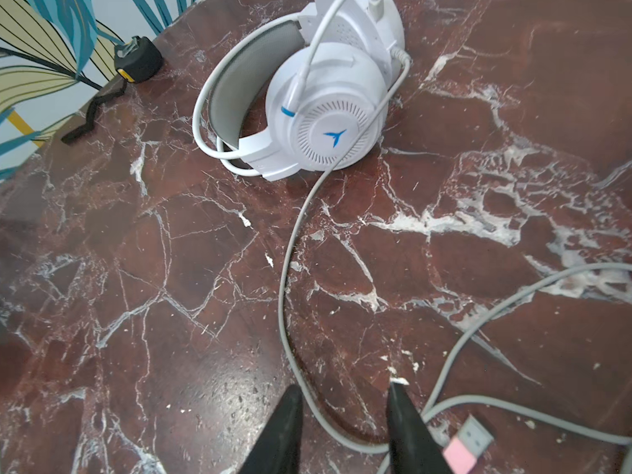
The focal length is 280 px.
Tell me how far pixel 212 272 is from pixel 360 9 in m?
0.244

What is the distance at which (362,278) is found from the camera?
0.225 metres

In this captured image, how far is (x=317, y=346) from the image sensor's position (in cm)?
22.0

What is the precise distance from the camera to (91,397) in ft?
0.918

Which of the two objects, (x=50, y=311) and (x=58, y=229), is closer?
(x=50, y=311)

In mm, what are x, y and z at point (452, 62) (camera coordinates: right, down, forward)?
(138, -164, 270)

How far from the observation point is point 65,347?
316 mm

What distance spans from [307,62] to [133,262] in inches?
10.83

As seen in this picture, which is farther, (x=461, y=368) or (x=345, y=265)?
(x=345, y=265)

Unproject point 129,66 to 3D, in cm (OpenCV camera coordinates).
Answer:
(-27.0, -23.4, 44.2)

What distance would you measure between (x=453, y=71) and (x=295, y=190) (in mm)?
191

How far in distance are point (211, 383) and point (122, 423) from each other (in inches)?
3.50

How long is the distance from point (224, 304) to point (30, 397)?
0.222 m

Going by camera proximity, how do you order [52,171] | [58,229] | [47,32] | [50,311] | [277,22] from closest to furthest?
1. [277,22]
2. [50,311]
3. [58,229]
4. [52,171]
5. [47,32]

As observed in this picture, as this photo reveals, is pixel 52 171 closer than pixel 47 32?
Yes

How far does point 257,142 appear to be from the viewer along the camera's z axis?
0.242m

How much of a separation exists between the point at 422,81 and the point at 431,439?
11.62 inches

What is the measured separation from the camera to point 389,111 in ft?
0.907

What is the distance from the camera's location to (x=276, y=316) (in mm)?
242

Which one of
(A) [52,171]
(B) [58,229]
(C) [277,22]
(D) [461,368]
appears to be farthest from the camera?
(A) [52,171]

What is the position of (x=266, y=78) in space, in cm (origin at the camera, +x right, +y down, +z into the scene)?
(-5.8, -17.8, 34.7)

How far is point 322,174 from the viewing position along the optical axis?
0.270m

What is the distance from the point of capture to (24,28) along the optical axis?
1.556 ft
